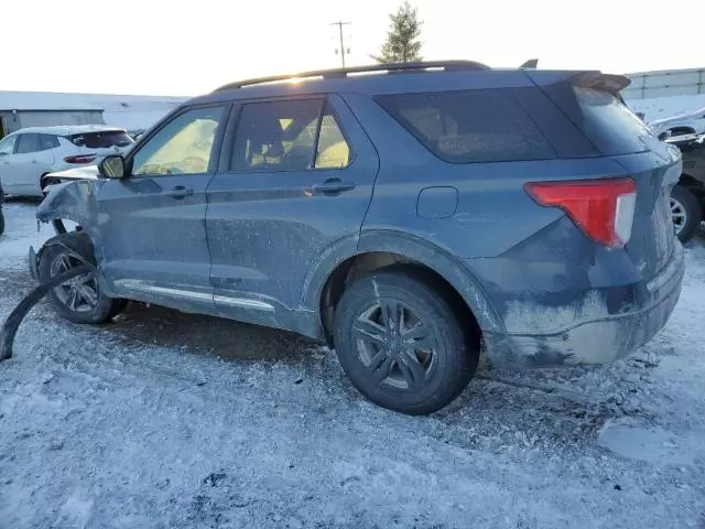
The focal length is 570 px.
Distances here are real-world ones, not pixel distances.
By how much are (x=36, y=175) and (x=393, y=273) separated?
38.8ft

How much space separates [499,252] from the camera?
107 inches

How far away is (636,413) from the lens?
10.4 feet

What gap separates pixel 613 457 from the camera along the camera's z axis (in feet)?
9.05

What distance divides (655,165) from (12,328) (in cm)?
440

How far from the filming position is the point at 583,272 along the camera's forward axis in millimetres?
2604

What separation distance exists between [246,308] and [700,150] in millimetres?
5643

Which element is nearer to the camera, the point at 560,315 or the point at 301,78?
the point at 560,315

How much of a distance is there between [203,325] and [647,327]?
11.3 ft

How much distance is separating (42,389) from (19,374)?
15.6 inches

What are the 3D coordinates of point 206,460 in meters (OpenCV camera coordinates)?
(-0.73, 0.98, 2.86)

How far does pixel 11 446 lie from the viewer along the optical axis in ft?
9.93

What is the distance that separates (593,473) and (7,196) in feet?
48.5

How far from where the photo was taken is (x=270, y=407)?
11.2 feet

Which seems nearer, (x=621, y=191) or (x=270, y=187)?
(x=621, y=191)

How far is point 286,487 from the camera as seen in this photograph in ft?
8.66

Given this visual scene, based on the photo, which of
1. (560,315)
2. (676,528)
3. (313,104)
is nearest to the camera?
(676,528)

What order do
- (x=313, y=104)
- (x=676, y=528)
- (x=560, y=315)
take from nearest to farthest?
(x=676, y=528), (x=560, y=315), (x=313, y=104)

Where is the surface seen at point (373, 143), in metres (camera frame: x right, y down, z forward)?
(0.12, -0.65, 3.08)

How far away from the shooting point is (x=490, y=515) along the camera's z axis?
240 cm

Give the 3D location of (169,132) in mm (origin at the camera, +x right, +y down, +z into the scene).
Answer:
(-1321, -948, 4117)

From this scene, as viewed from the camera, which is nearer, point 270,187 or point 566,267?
point 566,267

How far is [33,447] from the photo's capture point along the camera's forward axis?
3.01m
